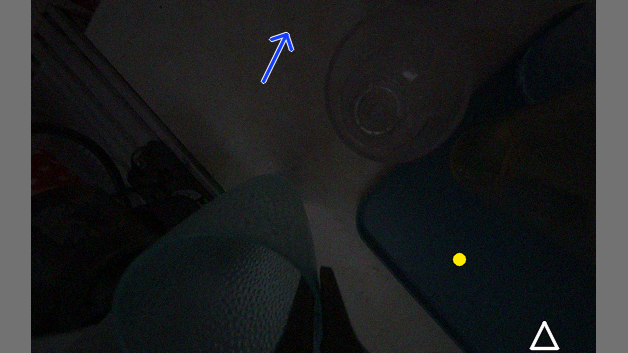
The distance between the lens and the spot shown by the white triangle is 19.9 cm.
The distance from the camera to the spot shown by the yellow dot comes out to 20.4 cm.
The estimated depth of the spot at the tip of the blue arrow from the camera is 20.7 cm.
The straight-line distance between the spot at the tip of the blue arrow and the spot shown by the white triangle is 38.9 cm.
